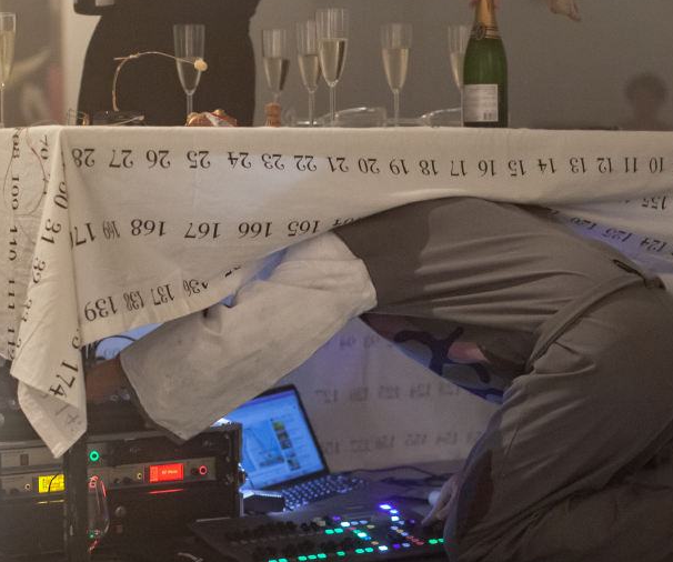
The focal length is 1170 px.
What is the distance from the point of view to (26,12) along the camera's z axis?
8.47 ft

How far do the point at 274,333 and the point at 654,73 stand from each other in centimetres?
189

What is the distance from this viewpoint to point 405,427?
2923 mm

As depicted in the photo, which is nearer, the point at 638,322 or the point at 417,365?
the point at 638,322

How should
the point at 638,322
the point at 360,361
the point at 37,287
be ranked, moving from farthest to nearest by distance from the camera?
the point at 360,361
the point at 638,322
the point at 37,287

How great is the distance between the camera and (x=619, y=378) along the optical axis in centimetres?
178

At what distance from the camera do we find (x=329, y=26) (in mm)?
2236

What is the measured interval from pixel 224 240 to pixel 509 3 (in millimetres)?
1630

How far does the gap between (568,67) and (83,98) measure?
4.22 feet

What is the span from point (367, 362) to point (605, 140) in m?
1.16

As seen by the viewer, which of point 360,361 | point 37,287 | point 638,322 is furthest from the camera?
point 360,361

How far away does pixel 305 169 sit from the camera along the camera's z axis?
67.2 inches

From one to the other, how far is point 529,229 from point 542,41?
1398 millimetres

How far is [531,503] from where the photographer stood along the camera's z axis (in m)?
1.85

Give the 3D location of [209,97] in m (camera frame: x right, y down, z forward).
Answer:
(-0.30, -0.43, 2.73)

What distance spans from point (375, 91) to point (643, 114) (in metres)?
0.80

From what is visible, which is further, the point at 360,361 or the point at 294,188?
the point at 360,361

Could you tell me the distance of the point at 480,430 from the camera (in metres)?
3.01

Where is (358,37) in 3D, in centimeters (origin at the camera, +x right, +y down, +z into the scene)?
(5, -60, 290)

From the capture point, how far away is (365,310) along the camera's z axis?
1.81m

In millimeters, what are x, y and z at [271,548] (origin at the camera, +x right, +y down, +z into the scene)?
(-109, 446, 1940)

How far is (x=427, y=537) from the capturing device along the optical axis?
2.04m

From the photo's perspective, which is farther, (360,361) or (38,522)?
(360,361)
